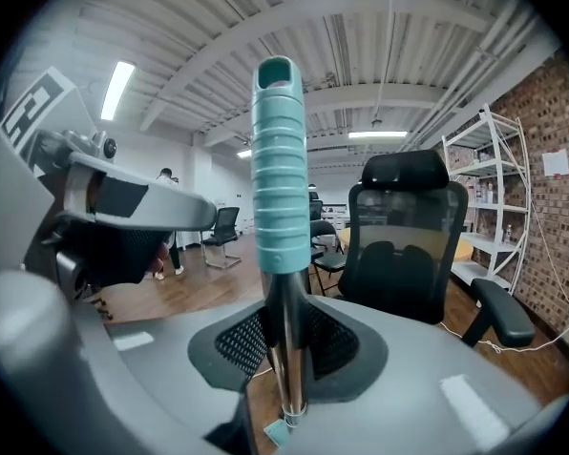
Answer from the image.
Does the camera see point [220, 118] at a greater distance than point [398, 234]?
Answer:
yep
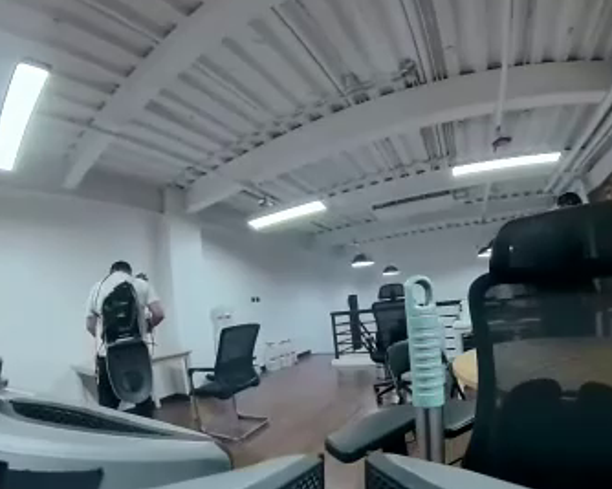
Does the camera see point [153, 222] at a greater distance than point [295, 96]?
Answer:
yep
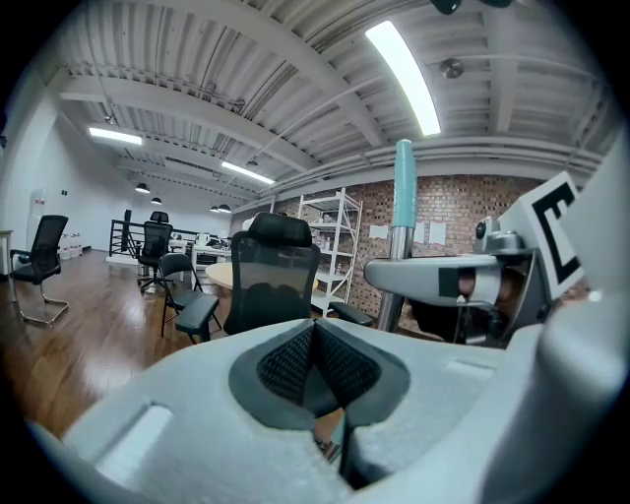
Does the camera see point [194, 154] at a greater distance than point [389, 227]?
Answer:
yep
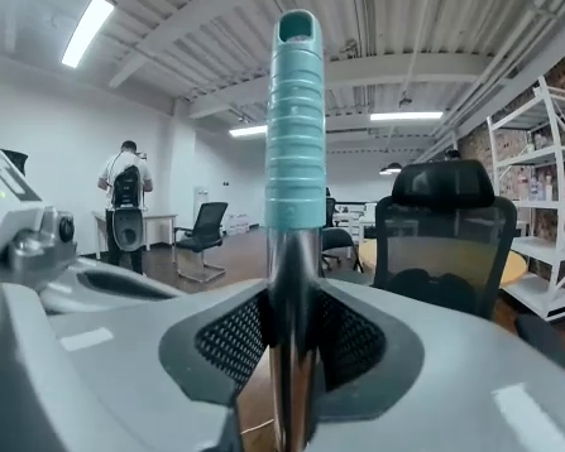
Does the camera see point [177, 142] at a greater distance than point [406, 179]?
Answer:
yep
